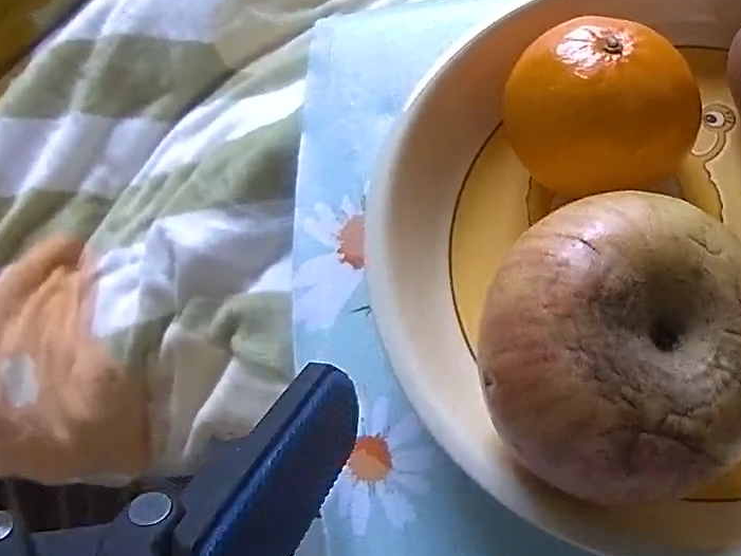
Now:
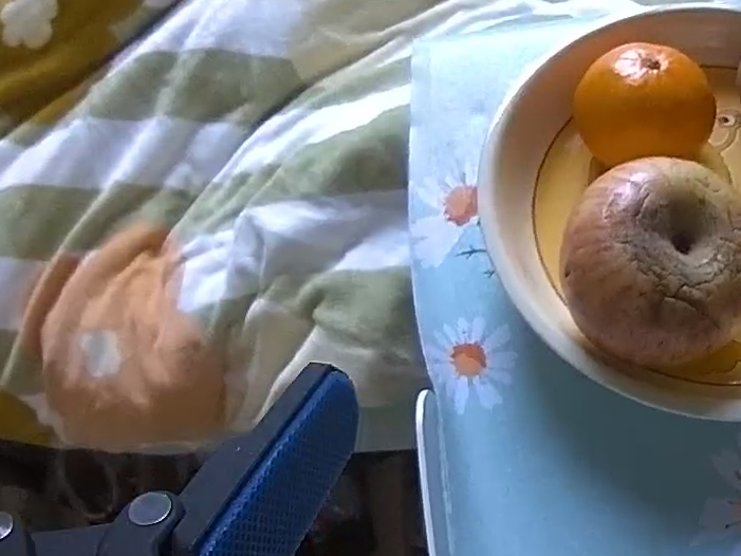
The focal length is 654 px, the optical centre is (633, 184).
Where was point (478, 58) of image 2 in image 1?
[390, 41]
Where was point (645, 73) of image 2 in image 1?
[600, 60]
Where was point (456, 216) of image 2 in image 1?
[353, 256]
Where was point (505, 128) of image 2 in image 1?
[409, 137]
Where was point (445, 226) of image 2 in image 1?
[339, 270]
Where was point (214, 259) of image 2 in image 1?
[127, 276]
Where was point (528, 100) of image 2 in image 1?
[441, 97]
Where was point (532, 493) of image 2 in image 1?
out of view
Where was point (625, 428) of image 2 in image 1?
[581, 555]
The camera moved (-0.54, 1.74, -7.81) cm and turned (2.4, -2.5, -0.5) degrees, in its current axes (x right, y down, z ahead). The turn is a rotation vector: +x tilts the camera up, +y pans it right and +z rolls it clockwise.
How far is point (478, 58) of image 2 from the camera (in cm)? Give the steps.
In image 1: (390, 41)
Lens distortion: too large to triangulate
Depth by eye ≈ 33.8 cm
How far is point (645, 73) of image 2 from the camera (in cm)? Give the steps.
In image 1: (600, 60)
Lens distortion: small
With the camera's turn undone = (600, 60) rotated by (-2.4, 2.5, 0.5) degrees = (630, 88)
Shift in x = 630 - 645 = -15 px
Pixels from centre = 630 - 633 = -3 px
Depth = (focal length · move right - pixels from centre · move ahead) / shift = (654 · (-0.54) - (-3) · (-7.81)) / (-15) = (-353.16 - 23.43) / (-15) = -376.59 / (-15) = 25.1 cm
